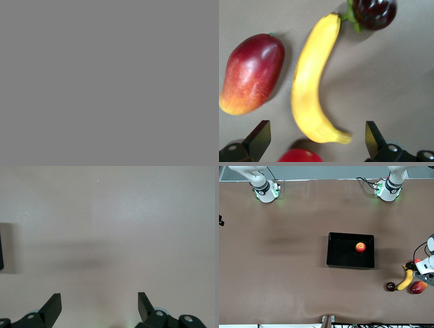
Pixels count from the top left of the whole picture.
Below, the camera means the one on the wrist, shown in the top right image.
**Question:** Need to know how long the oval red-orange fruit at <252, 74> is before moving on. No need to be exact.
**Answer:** Probably 11cm.

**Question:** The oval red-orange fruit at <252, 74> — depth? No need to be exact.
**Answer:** About 19cm from the camera.

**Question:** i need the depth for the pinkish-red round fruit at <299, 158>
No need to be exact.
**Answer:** Maybe 21cm.

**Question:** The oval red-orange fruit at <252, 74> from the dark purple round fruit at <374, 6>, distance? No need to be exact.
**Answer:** approx 17cm

